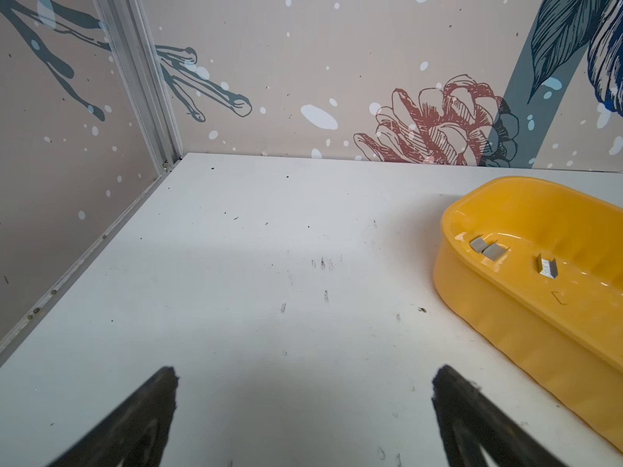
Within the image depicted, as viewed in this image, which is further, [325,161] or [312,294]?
[325,161]

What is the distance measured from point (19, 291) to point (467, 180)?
55.5 cm

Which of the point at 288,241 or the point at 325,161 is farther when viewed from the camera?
the point at 325,161

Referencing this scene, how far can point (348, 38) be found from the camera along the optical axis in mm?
370

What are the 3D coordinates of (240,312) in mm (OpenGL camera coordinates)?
(-61, -63, -227)

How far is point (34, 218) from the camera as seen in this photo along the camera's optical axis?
26.9 cm

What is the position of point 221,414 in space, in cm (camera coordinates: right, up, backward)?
(-5.9, -11.1, -17.3)

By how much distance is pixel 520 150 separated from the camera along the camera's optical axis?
0.45m

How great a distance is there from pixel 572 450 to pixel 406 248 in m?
0.17

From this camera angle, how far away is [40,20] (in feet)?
0.86

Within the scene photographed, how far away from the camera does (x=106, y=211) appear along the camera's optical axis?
1.182ft

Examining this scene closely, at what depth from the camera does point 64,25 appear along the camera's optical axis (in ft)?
0.94

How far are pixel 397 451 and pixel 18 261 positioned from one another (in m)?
0.37

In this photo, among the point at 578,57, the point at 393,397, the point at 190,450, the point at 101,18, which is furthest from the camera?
the point at 578,57

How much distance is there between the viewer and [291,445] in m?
0.16

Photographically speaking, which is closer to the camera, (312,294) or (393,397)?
(393,397)

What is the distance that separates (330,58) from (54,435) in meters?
0.46

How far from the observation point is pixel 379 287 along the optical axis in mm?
249

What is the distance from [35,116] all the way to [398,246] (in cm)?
40.3

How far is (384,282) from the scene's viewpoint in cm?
25.3

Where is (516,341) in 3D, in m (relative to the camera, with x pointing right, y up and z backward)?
(0.140, -0.069, -0.187)

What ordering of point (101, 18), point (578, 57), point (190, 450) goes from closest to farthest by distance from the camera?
point (190, 450) → point (101, 18) → point (578, 57)

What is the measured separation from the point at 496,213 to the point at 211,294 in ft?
0.98
